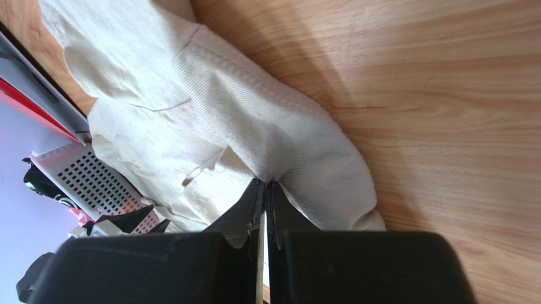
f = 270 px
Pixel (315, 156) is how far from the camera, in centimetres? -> 12.2 cm
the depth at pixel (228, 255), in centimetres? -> 4.2 cm
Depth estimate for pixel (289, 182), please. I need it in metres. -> 0.137 m
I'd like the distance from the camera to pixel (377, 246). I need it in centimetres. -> 3.3 cm
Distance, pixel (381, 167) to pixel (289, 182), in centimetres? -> 4.5 cm
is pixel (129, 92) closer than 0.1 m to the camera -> no
